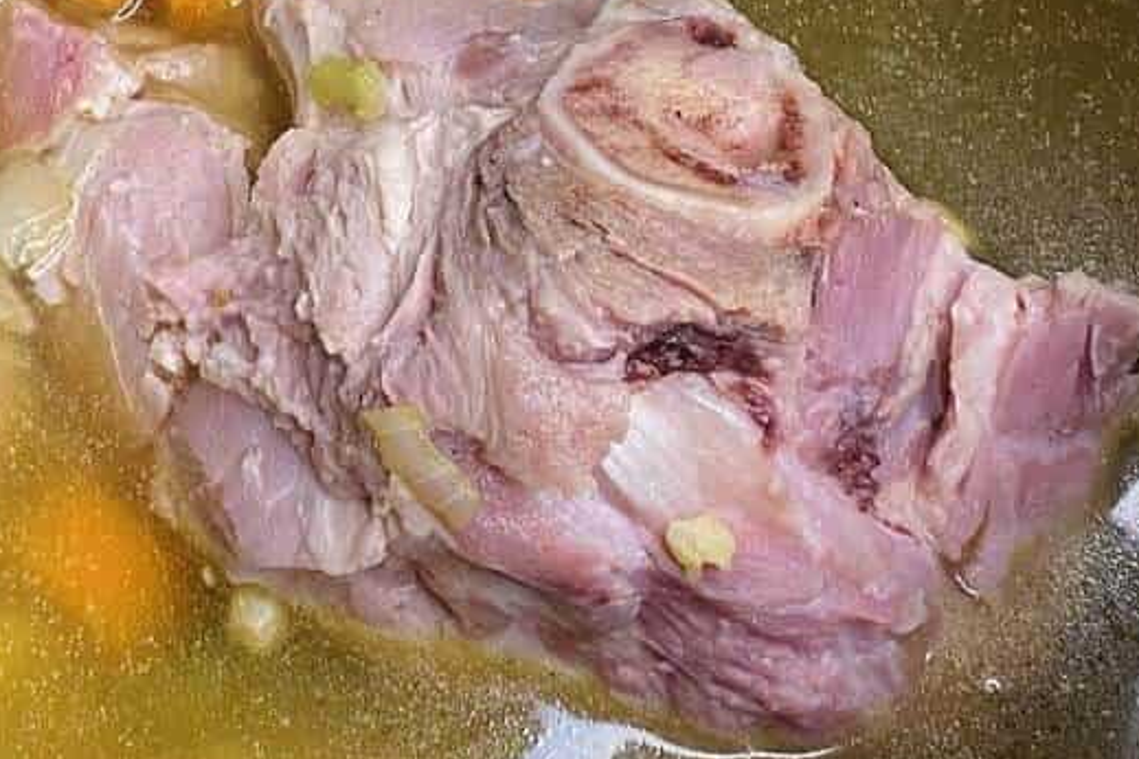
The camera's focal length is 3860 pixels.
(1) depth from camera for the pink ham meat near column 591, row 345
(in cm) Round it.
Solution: 36 centimeters.
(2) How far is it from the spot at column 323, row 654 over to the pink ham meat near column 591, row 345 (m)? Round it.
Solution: 0.05 meters.
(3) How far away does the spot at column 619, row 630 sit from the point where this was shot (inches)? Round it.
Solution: 15 inches.
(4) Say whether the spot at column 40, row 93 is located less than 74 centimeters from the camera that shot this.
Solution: Yes.
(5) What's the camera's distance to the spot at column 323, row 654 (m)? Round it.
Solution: 0.38 meters.
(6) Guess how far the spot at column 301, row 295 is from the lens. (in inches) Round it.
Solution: 15 inches.
